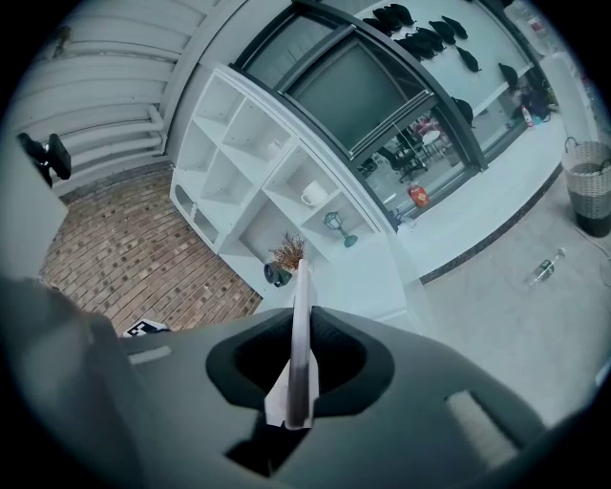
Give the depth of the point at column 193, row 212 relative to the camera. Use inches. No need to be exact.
approximately 35 in

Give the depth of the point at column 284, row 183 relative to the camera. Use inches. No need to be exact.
approximately 31 in

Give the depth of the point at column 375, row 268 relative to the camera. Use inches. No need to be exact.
approximately 17 in

